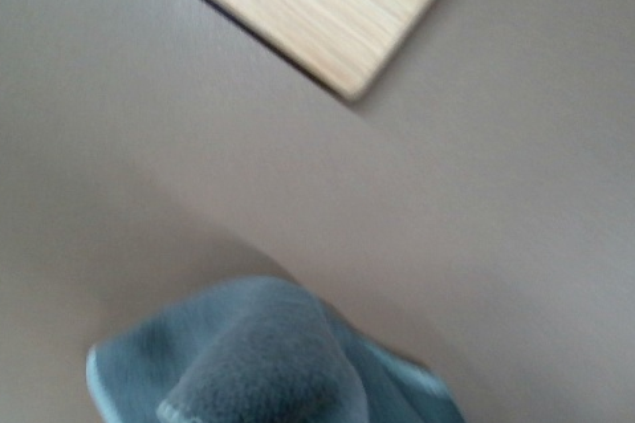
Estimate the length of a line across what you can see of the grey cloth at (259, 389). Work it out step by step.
Real size ≈ 15.9 cm
Edge pixels: (86, 372), (458, 410)
Size in pixels = √((458 − 86)² + (410 − 372)²) = 374 px
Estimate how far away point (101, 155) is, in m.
0.21
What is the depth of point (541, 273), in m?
0.20
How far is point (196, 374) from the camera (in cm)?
13.3
